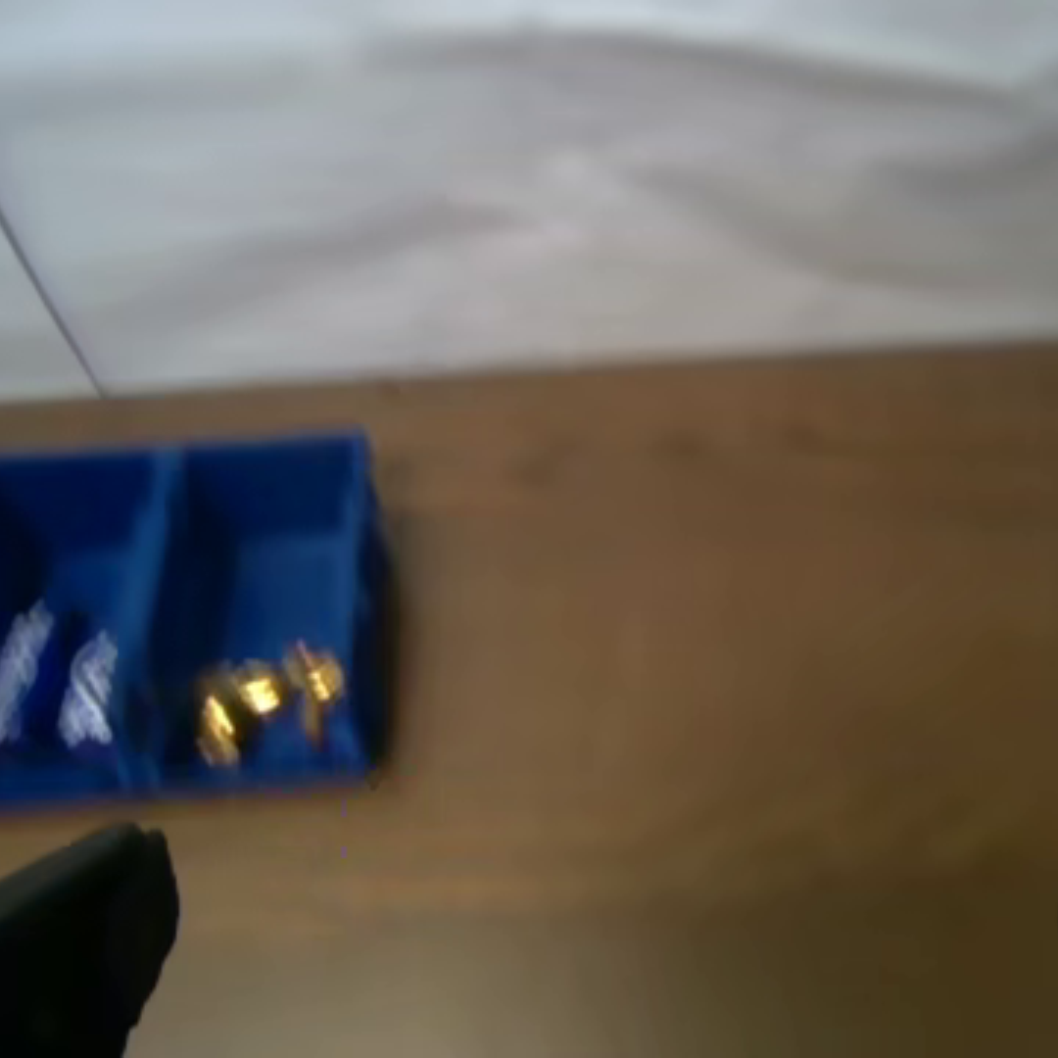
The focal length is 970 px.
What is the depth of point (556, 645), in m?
0.513
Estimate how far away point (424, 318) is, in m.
0.592
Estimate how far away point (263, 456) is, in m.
0.490
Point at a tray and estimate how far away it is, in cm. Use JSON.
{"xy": [45, 792], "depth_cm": 43.3}
